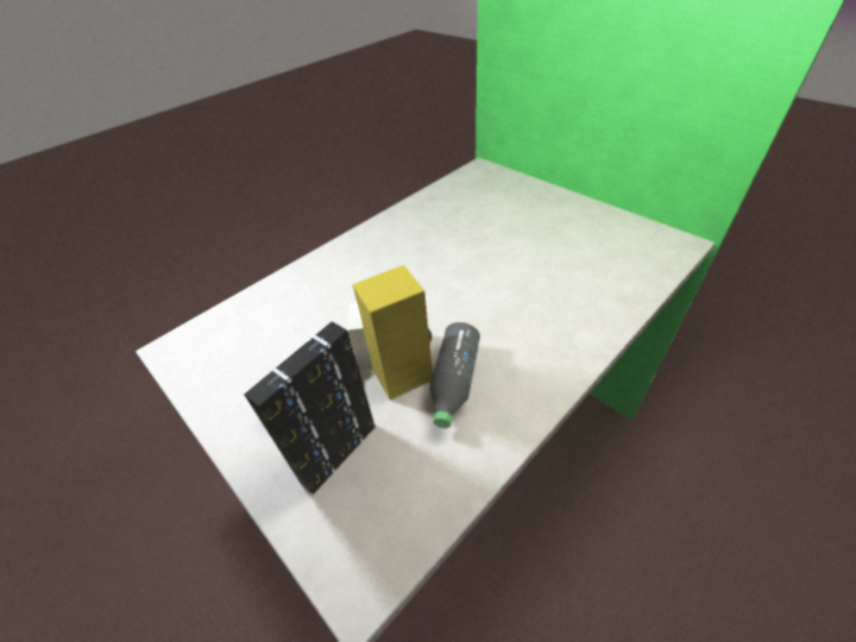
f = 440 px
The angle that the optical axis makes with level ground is 46 deg.
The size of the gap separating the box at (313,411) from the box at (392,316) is 5.5 centimeters.
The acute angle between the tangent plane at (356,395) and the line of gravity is 0 deg.
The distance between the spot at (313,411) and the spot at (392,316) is 17.7 centimeters.
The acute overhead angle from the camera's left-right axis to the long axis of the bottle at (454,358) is 77 deg.
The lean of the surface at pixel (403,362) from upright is 0 deg.
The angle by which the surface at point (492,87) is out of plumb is 0 deg.
